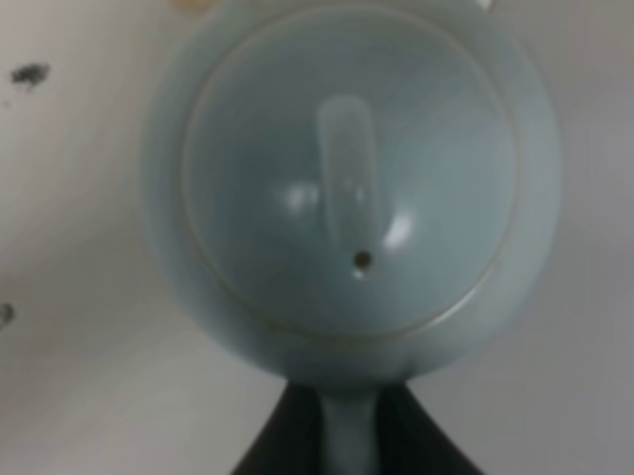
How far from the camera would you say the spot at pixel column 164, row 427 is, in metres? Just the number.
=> 0.306
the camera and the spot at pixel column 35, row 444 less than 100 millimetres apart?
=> No
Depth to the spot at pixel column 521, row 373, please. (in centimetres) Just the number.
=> 28.3
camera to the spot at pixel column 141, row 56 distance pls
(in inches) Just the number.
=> 7.4
